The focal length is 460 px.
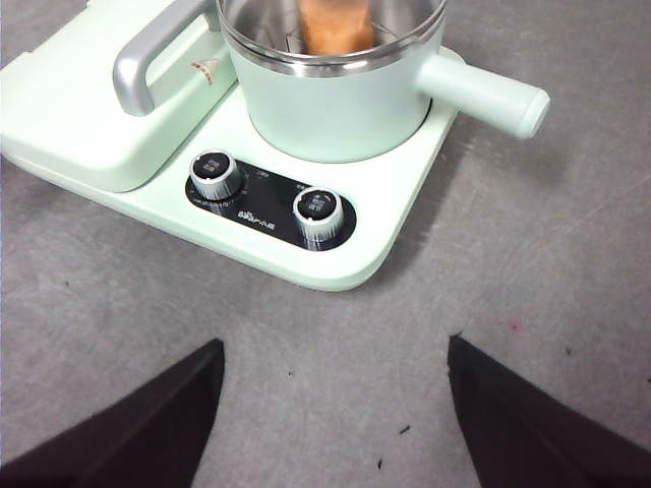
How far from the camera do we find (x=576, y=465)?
0.07m

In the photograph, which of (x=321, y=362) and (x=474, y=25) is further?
(x=474, y=25)

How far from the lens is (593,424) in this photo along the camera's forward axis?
0.259ft

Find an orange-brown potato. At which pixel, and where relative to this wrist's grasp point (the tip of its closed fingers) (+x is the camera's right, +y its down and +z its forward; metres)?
[336, 24], offset (0.001, -0.179, 0.192)

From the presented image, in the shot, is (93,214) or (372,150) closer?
(372,150)

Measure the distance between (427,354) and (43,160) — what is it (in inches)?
12.65

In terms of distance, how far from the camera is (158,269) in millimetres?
375

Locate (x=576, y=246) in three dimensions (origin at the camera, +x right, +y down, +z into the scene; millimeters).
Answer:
(190, 3, 361)

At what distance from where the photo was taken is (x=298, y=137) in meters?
0.33

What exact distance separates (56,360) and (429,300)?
0.28 metres

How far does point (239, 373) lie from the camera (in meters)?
0.33

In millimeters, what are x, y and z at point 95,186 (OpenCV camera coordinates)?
(-179, -42, 346)

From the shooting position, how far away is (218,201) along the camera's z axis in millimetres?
334

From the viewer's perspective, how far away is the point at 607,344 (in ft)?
1.05

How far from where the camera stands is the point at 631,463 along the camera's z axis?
0.222 ft

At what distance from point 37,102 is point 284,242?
232 millimetres

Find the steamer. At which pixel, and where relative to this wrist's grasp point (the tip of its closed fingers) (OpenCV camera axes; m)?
(336, 102), offset (0.001, -0.121, 0.175)

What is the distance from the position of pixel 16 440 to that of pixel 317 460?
207 millimetres

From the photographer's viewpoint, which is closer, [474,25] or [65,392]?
[65,392]
